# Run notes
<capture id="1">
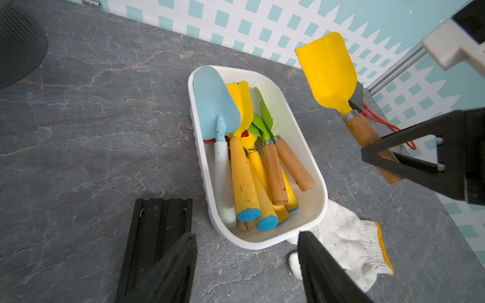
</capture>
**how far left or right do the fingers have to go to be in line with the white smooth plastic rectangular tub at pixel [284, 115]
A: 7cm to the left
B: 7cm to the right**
B

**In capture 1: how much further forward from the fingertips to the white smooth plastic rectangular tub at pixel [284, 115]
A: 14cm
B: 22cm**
B

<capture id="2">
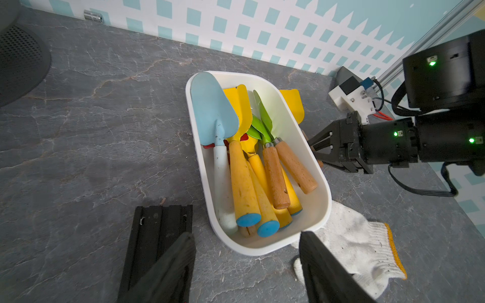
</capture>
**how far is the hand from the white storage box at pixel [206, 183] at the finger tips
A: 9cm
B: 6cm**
A

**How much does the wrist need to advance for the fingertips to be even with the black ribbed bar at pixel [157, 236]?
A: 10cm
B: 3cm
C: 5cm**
C

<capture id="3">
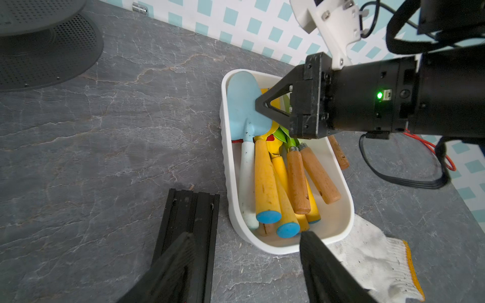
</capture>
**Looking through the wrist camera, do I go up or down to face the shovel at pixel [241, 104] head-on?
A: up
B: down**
A

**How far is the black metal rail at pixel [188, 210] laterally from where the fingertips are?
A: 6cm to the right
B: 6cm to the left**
B

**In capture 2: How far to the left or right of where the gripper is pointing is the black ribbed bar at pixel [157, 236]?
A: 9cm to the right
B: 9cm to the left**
B

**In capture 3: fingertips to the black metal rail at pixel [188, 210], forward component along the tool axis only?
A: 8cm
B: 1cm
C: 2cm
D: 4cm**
A

